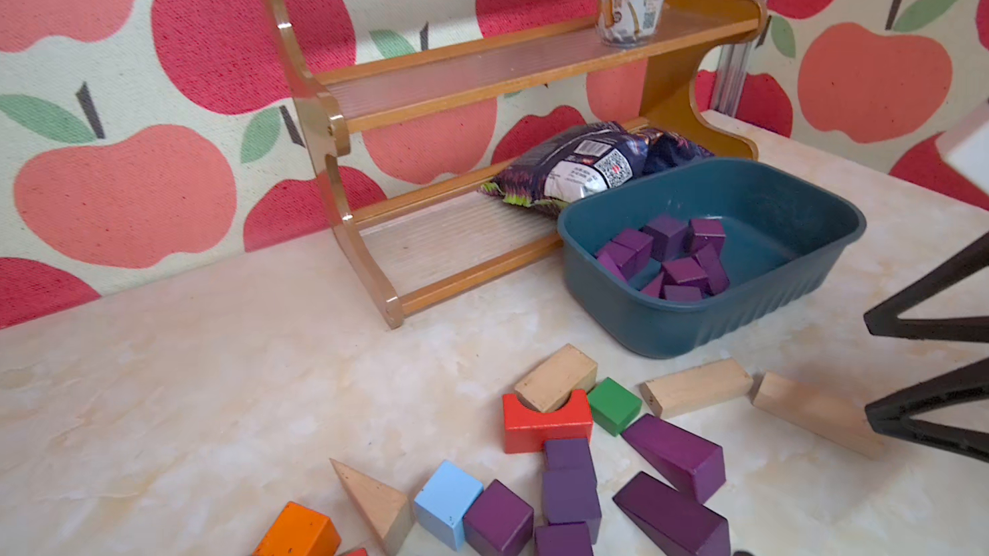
Would you mind estimating how wide the teal storage bin is?
A: 25.1 centimeters
B: 15.8 centimeters
Answer: A: 25.1 centimeters
At what distance from the camera does the long purple brick @ (688, 530) appear?
A: 117.0 centimeters
B: 24.9 centimeters
C: 69.9 centimeters
D: 41.7 centimeters
Answer: B: 24.9 centimeters
How far is the long purple brick @ (688, 530) to the teal storage bin @ (790, 223)?
A: 56.5 centimeters
B: 32.0 centimeters
C: 99.7 centimeters
D: 18.1 centimeters
Answer: B: 32.0 centimeters
